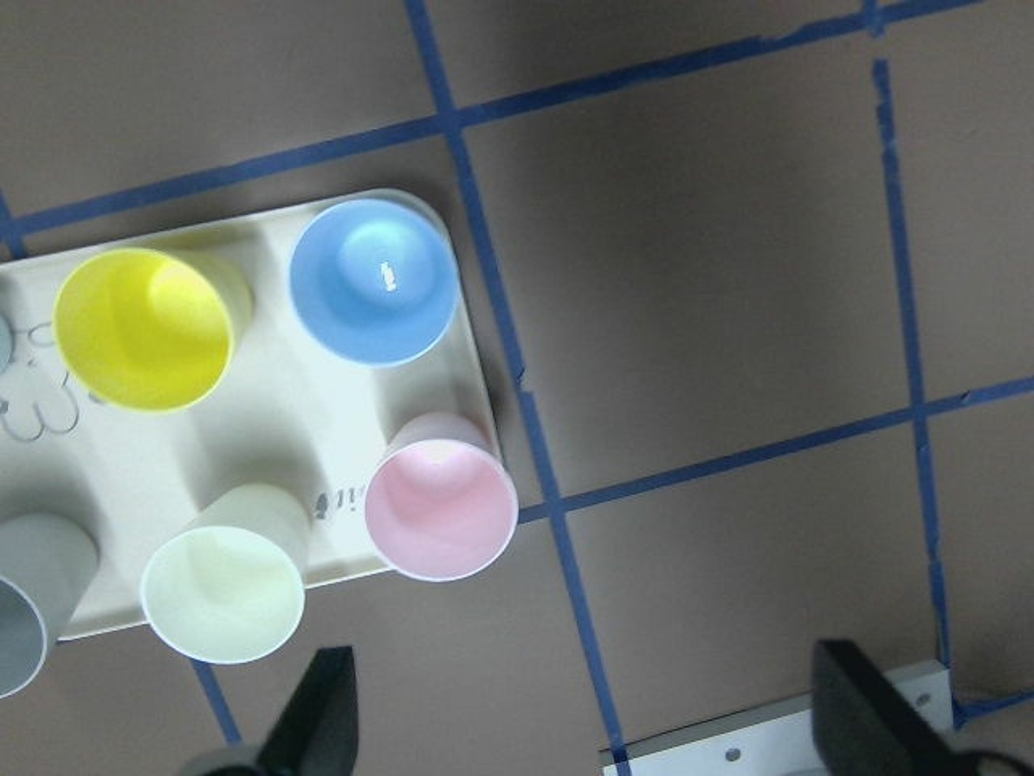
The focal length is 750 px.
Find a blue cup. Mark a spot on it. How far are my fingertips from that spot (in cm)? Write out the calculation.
Where the fingertips would meet: pixel (579, 659), depth ≈ 16.0 cm
Blue cup: pixel (375, 278), depth ≈ 38.2 cm
Forward = object depth - fingertip depth = 38.2 - 16.0 = 22.2 cm
Right of the fingertips ≈ -8.7 cm
Down from the fingertips ≈ -11.5 cm
Straight-line distance = sqrt(forward^2 + right^2 + down^2) = sqrt(22.2^2 + (-8.7)^2 + (-11.5)^2) = 26.5 cm
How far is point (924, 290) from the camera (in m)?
0.458
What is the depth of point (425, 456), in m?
0.425
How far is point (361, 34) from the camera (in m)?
0.388
